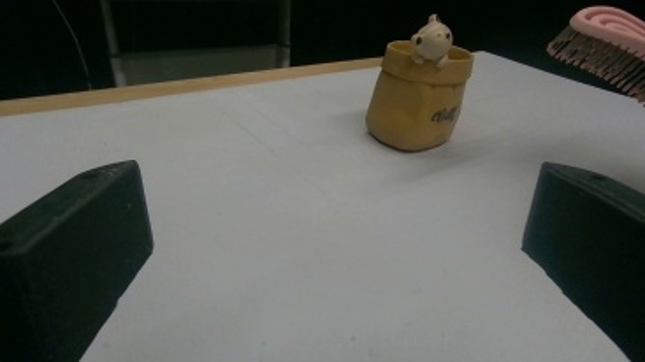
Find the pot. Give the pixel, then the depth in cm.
(x=420, y=97), 30.3 centimetres
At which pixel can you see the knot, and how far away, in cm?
I can't tell, because I don't see any knot.
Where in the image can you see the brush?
(x=623, y=41)
